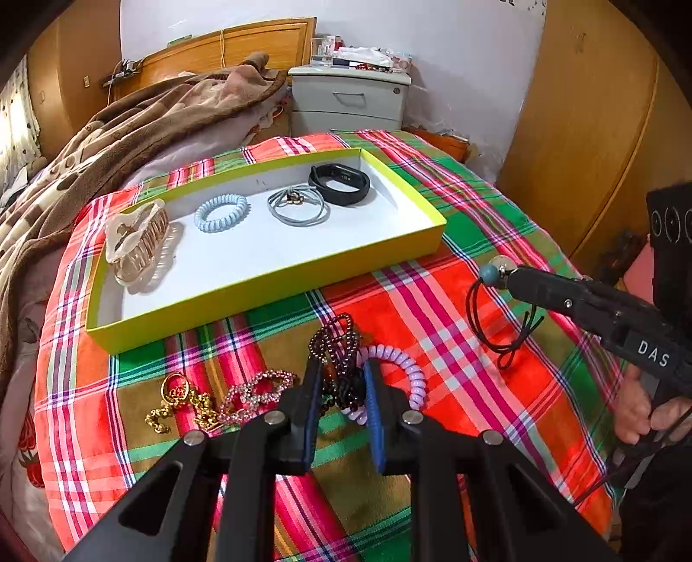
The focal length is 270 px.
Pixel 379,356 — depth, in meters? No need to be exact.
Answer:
Approximately 0.16 m.
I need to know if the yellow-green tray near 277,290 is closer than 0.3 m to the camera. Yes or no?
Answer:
Yes.
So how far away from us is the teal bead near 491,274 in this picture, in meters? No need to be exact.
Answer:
It's about 0.13 m away.
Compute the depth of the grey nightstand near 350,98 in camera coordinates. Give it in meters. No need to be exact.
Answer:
0.70 m from the camera.
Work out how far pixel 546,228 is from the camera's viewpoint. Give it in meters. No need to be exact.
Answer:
That's 0.76 m.
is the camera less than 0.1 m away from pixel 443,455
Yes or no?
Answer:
Yes.
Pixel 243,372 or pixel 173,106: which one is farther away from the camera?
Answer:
That's pixel 173,106.
